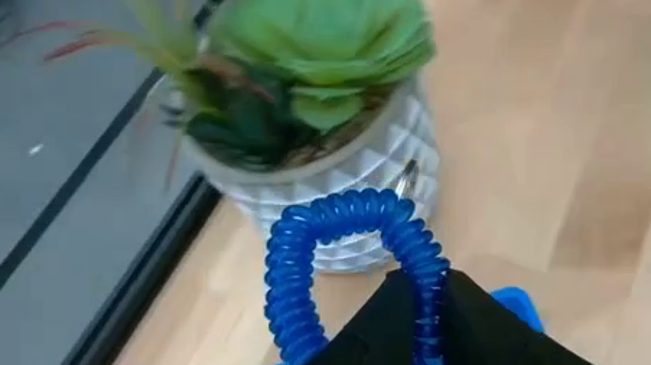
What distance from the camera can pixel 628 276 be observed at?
0.258 meters

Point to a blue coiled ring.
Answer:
(337, 245)

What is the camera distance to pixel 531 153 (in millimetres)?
319

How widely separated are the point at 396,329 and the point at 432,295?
0.071 feet

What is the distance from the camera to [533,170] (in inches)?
12.29

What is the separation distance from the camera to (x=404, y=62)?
20.5 centimetres

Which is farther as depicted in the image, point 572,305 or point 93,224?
point 93,224

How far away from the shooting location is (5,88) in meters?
2.121

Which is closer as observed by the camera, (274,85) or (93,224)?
(274,85)

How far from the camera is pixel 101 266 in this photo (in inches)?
58.47

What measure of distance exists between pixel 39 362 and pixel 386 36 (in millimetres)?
1542

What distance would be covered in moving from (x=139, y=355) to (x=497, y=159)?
0.930 feet

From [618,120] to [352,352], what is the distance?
0.327m

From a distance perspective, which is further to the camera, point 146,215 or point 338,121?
point 146,215

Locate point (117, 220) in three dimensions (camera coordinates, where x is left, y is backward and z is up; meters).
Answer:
(0.664, -1.565, -0.124)

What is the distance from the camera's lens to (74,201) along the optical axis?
5.448 ft

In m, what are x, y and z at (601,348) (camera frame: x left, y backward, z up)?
(-0.155, -0.242, -0.093)

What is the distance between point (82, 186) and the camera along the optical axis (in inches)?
66.28
